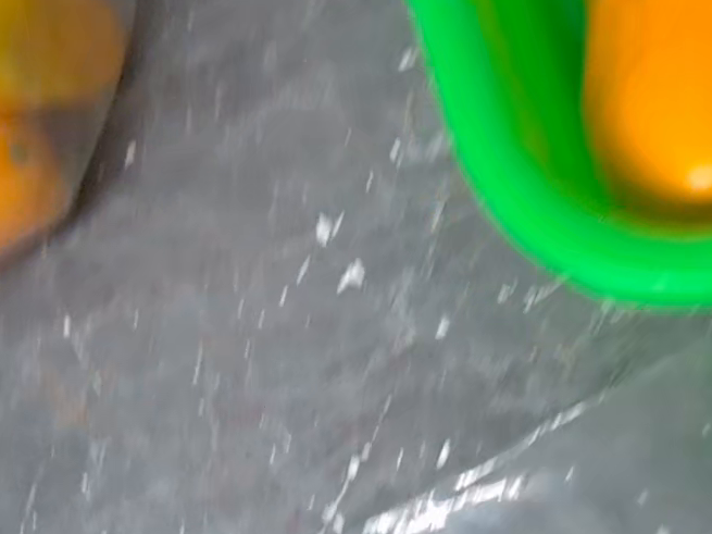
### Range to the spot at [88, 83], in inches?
14.5in.

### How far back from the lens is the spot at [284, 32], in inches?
14.5in.

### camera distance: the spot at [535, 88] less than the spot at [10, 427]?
Yes.

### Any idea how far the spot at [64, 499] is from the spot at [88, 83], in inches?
6.4in.

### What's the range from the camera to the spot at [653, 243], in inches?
6.2in.

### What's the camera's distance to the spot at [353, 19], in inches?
13.9in.

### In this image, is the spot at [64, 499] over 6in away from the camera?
Yes.

